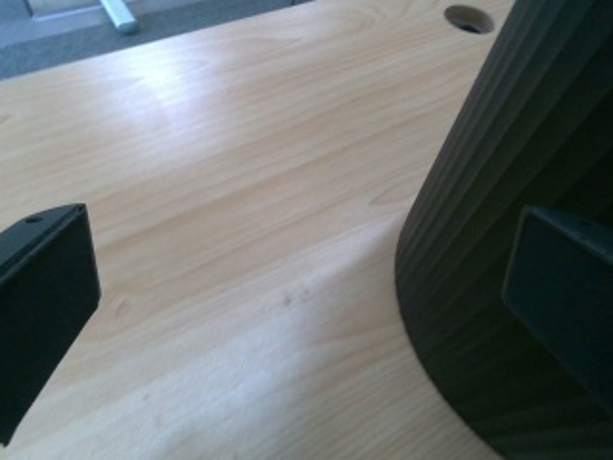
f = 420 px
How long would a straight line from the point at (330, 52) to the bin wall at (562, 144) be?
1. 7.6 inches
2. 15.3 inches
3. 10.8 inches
3
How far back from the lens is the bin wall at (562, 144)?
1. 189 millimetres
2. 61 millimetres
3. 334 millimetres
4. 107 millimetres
4
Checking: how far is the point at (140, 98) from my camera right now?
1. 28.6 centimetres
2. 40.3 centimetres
1
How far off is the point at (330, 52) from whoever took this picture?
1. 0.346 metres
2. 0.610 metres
1
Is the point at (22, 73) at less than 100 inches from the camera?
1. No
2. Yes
2
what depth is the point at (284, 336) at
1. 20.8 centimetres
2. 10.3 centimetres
1
